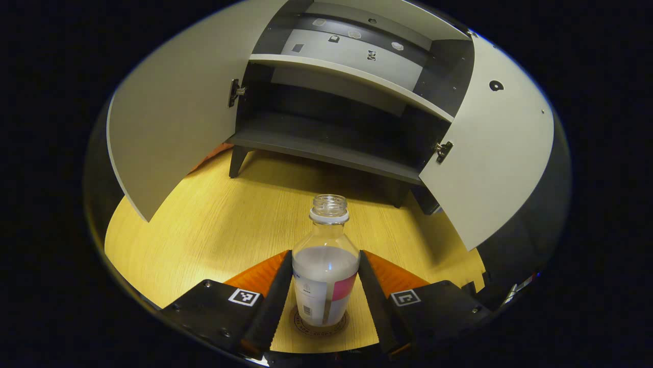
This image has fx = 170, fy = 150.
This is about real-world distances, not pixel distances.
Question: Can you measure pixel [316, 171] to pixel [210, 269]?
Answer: My estimate is 36.8 centimetres.

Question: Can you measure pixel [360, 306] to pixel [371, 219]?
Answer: My estimate is 22.2 centimetres.

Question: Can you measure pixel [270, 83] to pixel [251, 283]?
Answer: My estimate is 56.9 centimetres.

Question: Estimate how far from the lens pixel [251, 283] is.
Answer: The camera is 8.1 centimetres from pixel [251, 283].

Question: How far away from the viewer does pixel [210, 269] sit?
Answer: It's about 17.5 centimetres away.

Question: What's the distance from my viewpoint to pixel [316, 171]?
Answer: Looks like 44.6 centimetres.

